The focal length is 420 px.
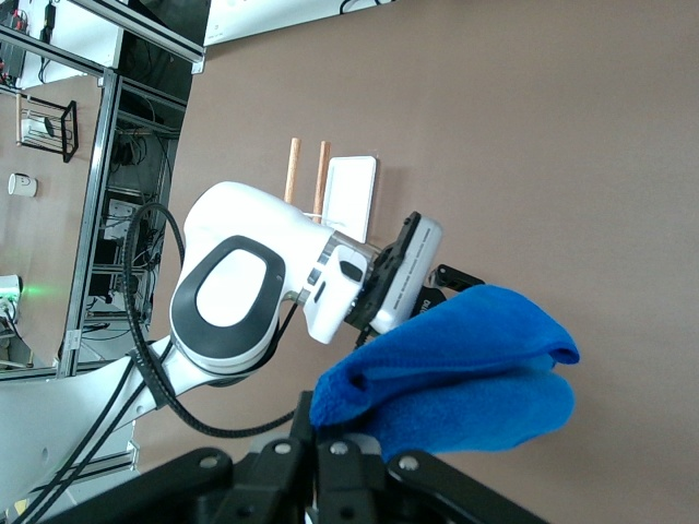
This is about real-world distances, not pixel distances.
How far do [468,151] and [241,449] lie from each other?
2.524ft

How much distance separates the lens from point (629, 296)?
1.664 ft

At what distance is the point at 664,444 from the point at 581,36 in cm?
52.1

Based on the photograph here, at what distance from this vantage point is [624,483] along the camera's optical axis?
49.5 cm

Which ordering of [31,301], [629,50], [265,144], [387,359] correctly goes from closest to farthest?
[387,359] < [629,50] < [265,144] < [31,301]

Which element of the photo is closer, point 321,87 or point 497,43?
point 497,43

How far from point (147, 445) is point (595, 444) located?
1142mm

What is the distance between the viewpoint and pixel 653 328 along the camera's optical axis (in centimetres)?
49.0

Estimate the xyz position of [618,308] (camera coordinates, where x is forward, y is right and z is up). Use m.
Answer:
(0.513, 0.326, -0.055)

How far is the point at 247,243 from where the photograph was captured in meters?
0.362

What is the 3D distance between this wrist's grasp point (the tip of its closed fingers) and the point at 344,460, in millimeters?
53

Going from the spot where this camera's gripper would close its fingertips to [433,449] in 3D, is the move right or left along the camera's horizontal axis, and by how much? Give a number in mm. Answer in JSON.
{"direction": "right", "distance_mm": 41}

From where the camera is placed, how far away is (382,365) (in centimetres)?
14.8

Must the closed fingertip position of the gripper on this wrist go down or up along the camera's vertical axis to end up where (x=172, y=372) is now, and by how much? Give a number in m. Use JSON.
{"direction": "down", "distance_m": 0.046}

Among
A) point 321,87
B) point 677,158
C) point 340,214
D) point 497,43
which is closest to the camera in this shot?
point 677,158

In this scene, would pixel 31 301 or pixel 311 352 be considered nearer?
pixel 311 352

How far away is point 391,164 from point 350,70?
0.744 feet

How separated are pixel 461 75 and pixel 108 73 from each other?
151.8cm

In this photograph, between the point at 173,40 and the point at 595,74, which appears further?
the point at 173,40

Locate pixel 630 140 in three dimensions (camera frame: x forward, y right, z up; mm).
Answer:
(519, 345, 153)

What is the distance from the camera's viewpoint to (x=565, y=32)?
1.889 ft

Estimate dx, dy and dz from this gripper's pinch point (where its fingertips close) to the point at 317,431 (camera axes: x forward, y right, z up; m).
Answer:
(-0.033, 0.000, 0.008)

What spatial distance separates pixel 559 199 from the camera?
565mm

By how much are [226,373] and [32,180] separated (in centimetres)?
224.7

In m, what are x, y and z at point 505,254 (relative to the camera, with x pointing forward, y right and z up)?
(0.605, 0.219, 0.013)

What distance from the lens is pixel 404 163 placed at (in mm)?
722

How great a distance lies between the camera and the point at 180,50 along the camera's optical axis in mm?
1109
